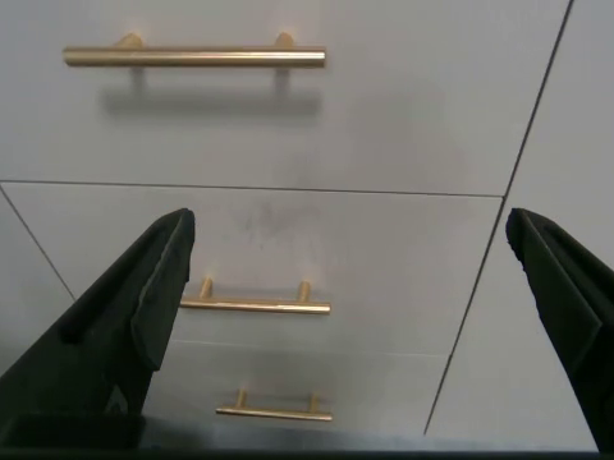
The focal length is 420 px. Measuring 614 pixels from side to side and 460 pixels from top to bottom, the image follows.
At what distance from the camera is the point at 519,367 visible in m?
0.496

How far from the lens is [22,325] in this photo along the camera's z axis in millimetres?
489

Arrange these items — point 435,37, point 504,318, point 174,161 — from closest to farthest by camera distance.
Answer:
point 435,37
point 174,161
point 504,318

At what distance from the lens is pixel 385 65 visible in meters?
0.248

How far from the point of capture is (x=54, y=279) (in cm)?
41.8

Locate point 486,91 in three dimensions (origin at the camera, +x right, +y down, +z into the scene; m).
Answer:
(0.111, -0.086, 0.254)

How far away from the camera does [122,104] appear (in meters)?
0.277

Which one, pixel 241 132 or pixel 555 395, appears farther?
pixel 555 395

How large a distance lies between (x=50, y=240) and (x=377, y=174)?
0.950ft

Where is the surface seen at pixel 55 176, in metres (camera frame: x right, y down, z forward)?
(-0.189, -0.040, 0.323)

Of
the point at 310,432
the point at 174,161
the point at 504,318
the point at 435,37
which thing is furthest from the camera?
the point at 310,432

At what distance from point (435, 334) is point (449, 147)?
0.241 metres

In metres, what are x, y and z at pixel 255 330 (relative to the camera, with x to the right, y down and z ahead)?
(-0.055, 0.109, 0.459)

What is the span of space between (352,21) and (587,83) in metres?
0.148

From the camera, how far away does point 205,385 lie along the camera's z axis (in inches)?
22.29

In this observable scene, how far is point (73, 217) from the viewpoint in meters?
0.353

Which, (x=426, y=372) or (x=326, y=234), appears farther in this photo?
(x=426, y=372)

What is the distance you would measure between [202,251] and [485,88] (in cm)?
25.8

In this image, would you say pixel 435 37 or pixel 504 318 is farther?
pixel 504 318

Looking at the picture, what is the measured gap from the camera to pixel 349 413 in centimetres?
60.9

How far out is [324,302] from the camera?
0.417m

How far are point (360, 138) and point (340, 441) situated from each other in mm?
579

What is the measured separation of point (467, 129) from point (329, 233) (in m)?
0.135
